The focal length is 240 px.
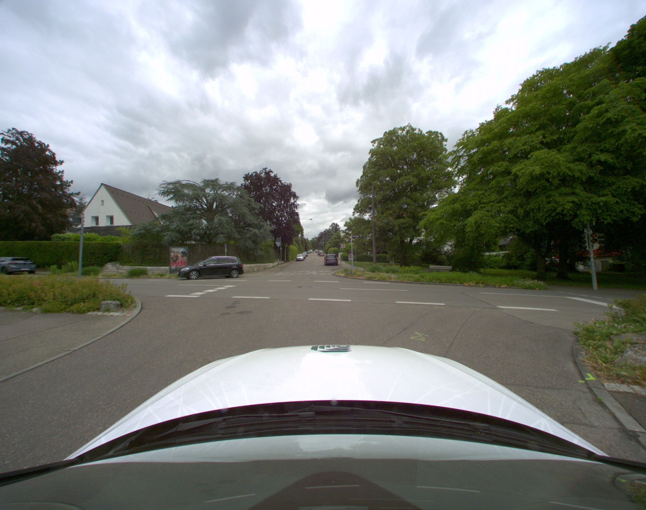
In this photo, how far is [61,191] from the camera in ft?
137

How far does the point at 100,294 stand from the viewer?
25.6 feet

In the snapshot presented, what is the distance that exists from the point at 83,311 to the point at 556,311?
1336cm

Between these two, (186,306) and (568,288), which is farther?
(568,288)

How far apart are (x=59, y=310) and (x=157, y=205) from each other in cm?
4230

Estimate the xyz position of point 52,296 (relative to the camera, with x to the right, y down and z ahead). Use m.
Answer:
(-8.42, 1.29, 7.40)

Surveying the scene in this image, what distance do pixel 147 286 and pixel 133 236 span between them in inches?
481

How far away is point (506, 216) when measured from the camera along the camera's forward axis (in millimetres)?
14357

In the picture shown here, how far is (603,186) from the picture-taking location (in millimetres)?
12992

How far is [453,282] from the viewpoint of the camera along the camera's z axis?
44.6 ft

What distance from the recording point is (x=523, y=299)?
8.64 m

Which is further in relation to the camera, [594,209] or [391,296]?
[594,209]

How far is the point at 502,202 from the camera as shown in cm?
1510

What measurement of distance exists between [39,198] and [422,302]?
5646cm

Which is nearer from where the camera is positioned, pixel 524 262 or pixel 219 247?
pixel 219 247

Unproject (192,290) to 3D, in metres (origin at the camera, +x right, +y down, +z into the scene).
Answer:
(-6.15, 1.64, 10.98)

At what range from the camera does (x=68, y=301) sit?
739cm

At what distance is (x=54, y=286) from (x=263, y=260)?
24451mm

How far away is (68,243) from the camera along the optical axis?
22.2 meters

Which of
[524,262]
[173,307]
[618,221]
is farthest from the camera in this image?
[524,262]

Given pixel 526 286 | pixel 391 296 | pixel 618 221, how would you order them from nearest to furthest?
pixel 391 296, pixel 526 286, pixel 618 221

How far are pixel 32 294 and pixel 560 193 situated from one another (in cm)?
2337

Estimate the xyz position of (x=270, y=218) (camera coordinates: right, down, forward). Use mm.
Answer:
(-10533, -6286, 44293)
